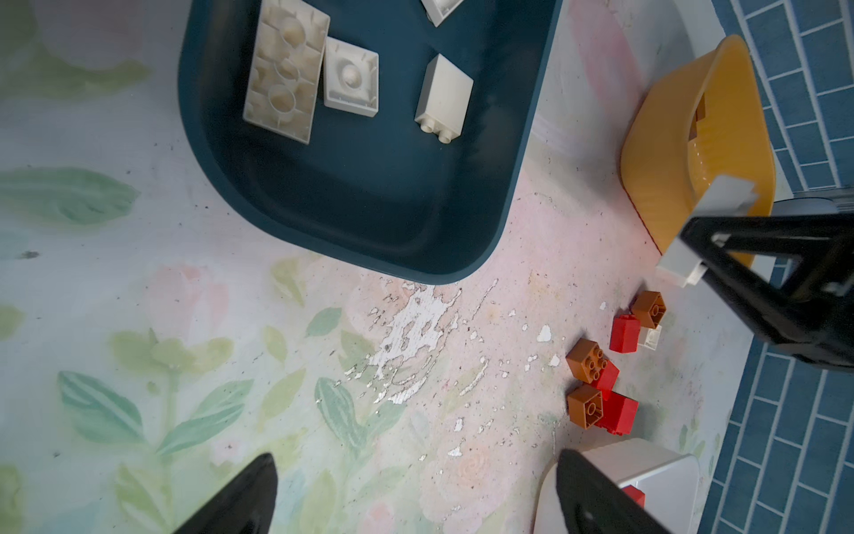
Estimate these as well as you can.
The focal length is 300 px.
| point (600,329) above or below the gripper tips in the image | Above. |
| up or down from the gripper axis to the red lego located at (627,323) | Down. |
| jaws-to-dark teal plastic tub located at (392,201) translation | 17 millimetres left; 42 millimetres up; 152 millimetres forward. |
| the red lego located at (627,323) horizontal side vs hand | Right. |
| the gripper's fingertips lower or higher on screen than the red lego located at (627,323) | Lower. |
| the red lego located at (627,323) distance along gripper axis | 233 millimetres. |
